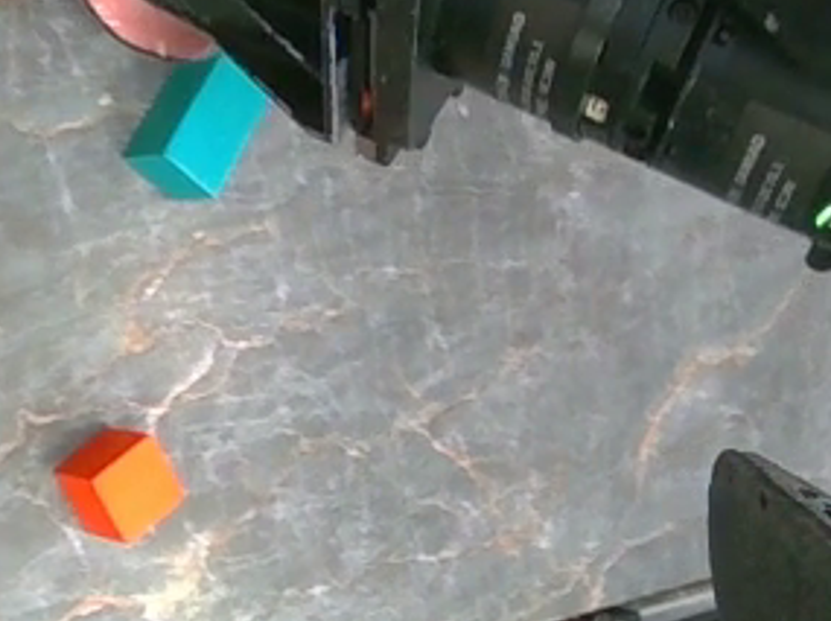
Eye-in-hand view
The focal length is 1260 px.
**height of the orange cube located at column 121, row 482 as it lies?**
2.4 cm.

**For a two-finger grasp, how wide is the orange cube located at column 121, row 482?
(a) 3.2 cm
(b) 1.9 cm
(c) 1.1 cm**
(a) 3.2 cm

